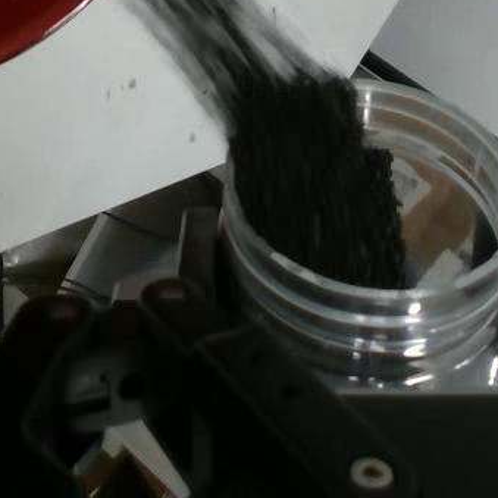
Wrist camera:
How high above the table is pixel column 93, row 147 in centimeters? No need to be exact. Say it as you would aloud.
zero centimetres
